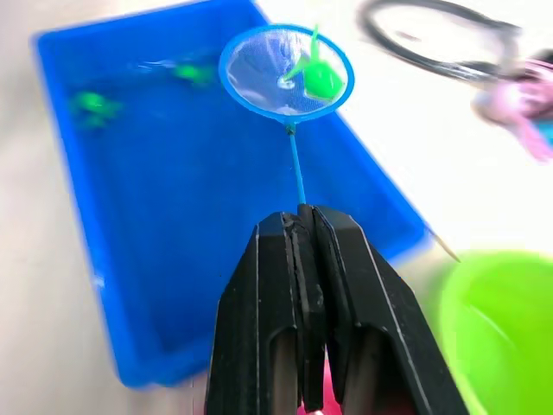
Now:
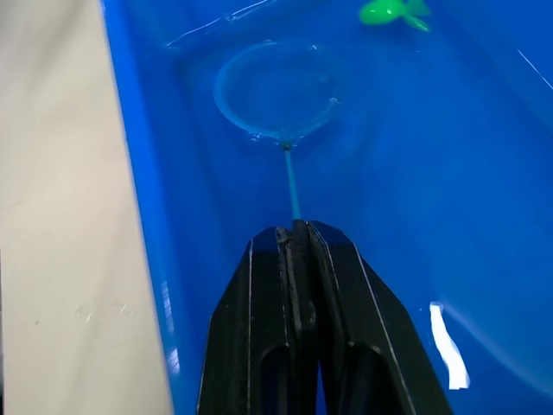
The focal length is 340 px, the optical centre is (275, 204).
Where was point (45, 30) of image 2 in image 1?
out of view
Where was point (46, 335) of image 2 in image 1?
out of view
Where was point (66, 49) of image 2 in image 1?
out of view
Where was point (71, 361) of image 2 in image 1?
out of view
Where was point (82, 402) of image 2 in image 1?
out of view
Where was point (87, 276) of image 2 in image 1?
out of view
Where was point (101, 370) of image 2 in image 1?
out of view
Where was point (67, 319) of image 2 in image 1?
out of view
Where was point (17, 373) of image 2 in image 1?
out of view
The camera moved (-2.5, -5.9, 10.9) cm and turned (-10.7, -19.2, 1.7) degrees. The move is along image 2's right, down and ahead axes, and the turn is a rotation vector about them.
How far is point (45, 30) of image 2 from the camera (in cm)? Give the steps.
In image 1: out of view, so can't triangulate
Estimated depth ≈ 31.7 cm
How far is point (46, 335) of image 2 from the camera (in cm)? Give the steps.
In image 1: out of view, so can't triangulate
Estimated depth ≈ 19.4 cm
